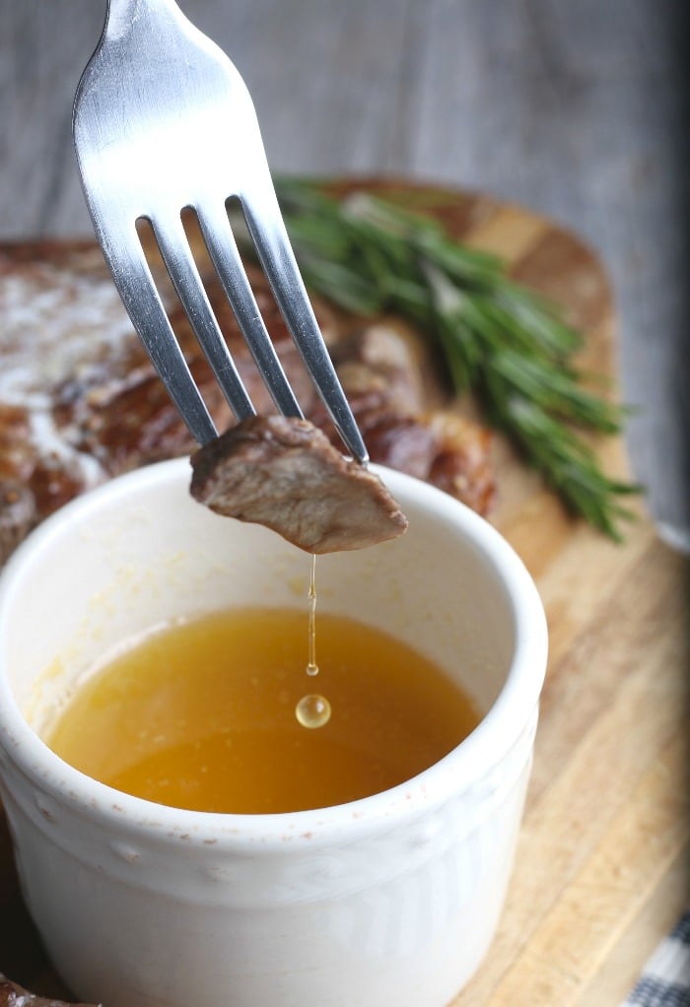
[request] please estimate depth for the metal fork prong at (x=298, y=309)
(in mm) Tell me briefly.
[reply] Depth: 257 mm.
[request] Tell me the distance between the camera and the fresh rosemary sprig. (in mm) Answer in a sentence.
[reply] I'd estimate 396 mm.
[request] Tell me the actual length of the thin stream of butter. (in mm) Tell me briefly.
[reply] Roughly 26 mm.
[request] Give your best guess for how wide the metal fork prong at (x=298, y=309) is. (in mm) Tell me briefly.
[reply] roughly 4 mm
